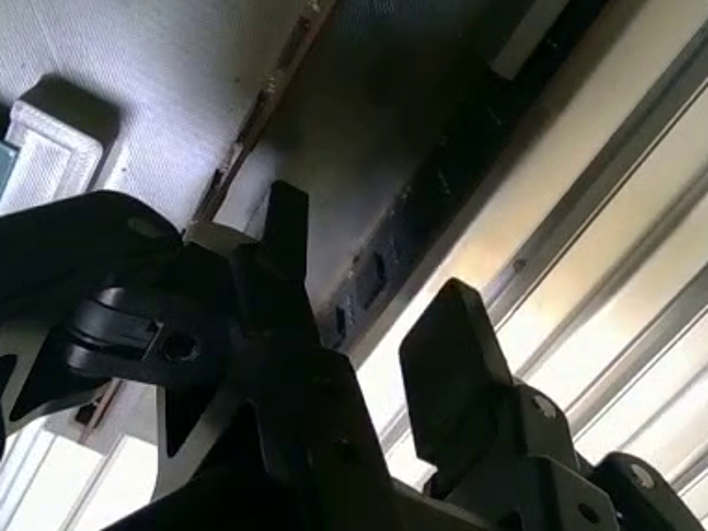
Query: How far is pixel [562, 277] from where the picture was taken (cm)? Number only.
Result: 17.3
Query: How far is pixel [485, 275] from where the picture was taken (cm)? Number only.
Result: 17.1
Query: How far is pixel [309, 368] from where the picture was taken (cm)? Number only.
Result: 9.2
